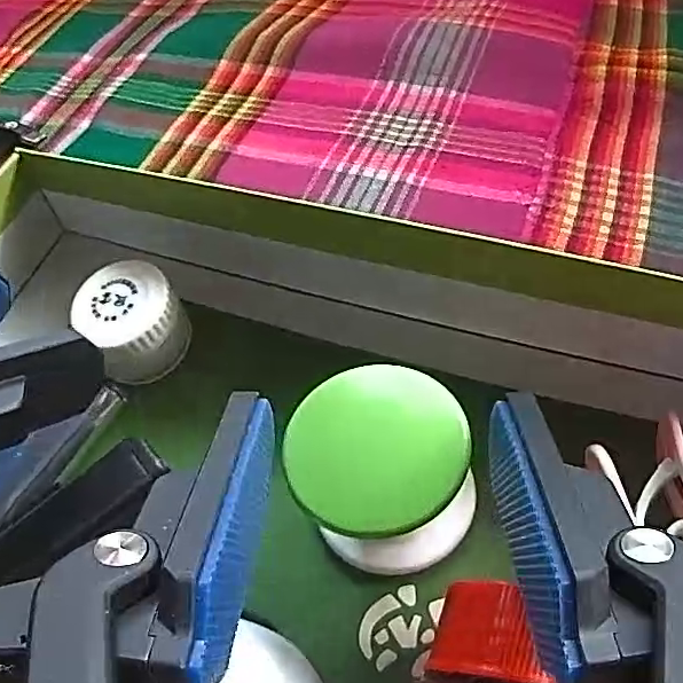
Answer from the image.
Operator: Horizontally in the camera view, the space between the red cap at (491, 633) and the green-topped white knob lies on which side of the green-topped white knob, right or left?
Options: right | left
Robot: right
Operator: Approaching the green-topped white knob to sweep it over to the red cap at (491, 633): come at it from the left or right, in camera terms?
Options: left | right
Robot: left
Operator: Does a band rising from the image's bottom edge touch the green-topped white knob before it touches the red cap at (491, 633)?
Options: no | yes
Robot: no
